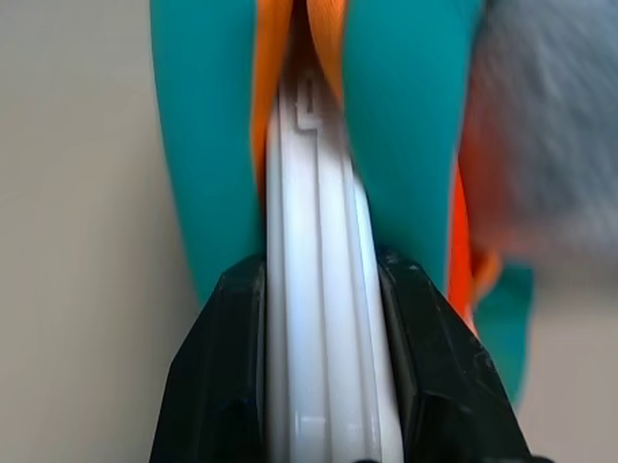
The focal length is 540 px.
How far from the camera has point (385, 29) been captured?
0.12 metres

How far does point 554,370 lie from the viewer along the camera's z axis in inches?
12.22

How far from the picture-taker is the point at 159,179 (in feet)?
1.23

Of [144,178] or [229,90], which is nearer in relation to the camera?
[229,90]

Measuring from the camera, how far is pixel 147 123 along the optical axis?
40.5 centimetres

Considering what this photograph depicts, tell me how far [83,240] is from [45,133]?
0.11m

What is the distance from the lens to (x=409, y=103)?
116 mm

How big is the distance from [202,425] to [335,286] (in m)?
0.04

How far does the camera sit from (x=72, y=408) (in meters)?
0.28

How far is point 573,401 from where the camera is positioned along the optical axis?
11.80 inches

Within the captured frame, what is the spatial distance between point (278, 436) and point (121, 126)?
0.36 meters

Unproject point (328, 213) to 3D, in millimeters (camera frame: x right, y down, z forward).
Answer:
(4, -4, 111)

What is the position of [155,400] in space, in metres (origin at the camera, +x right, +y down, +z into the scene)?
(-0.083, 0.091, 0.282)

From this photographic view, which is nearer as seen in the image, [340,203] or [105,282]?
[340,203]

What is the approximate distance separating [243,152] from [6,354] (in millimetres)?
243

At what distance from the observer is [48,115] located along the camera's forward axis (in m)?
0.41

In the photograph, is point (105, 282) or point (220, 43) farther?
point (105, 282)

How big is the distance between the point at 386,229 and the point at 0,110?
0.40 m

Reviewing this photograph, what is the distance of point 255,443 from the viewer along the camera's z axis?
0.08 m

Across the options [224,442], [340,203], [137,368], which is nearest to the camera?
[224,442]

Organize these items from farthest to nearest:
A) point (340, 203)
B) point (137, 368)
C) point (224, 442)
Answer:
1. point (137, 368)
2. point (340, 203)
3. point (224, 442)

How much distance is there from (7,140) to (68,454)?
0.797 feet

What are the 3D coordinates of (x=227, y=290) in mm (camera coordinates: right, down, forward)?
(-16, 11, 101)
